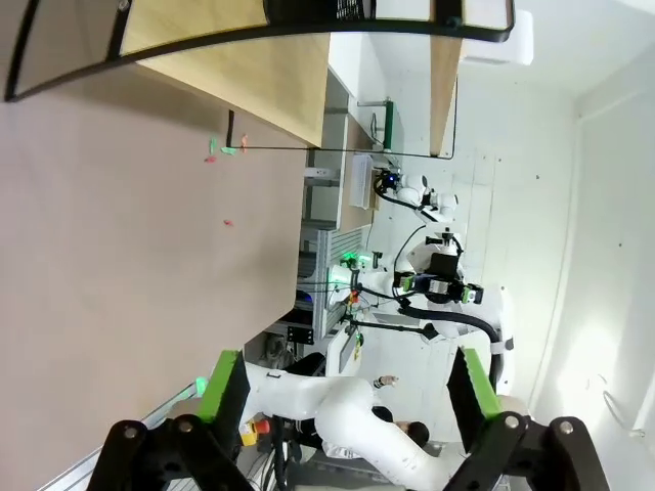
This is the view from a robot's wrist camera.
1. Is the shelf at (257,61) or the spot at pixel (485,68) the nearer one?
the shelf at (257,61)
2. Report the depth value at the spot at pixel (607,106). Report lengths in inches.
88.2 inches
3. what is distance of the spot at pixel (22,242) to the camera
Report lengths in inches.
10.1 inches
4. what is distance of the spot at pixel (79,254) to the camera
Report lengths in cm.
32.8 centimetres
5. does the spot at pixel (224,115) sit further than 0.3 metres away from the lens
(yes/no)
yes
